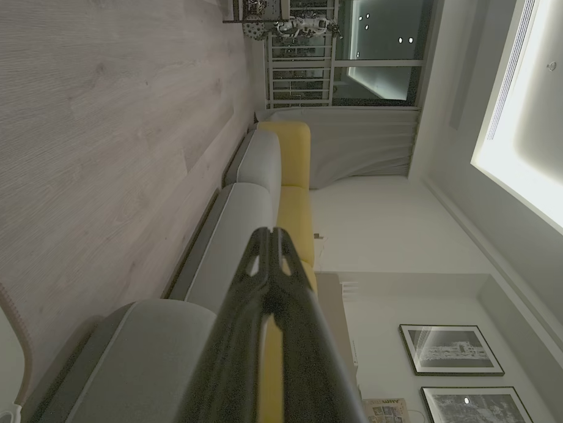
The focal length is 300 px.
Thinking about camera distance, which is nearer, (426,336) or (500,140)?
(426,336)

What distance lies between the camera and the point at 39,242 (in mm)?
567

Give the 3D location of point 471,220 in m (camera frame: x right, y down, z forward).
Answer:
(2.014, 0.097, 3.171)

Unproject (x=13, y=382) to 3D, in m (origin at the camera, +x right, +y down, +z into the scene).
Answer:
(-0.347, 0.222, 0.371)

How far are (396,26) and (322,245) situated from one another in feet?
8.981

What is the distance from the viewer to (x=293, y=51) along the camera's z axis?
3.437 metres

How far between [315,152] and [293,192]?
0.933 meters

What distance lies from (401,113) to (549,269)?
2205 millimetres

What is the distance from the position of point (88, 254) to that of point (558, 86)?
3.489 meters

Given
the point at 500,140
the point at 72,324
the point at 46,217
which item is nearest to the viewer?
the point at 46,217

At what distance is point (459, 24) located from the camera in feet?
10.411

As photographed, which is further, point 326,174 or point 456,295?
point 326,174

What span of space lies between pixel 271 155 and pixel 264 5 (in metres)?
1.522

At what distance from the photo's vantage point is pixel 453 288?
2581mm

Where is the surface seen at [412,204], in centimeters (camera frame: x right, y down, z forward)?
(149.7, -8.7, 341.8)

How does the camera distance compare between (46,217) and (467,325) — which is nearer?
(46,217)

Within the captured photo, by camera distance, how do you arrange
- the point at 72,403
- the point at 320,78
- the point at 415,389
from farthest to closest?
the point at 320,78 > the point at 415,389 > the point at 72,403

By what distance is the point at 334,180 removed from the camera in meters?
3.808

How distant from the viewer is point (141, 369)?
57.3cm

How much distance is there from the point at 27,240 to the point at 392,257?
8.419 ft

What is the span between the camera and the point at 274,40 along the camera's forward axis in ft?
11.034

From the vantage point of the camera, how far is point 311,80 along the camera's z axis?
361.0 cm

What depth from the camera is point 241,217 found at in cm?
151.7
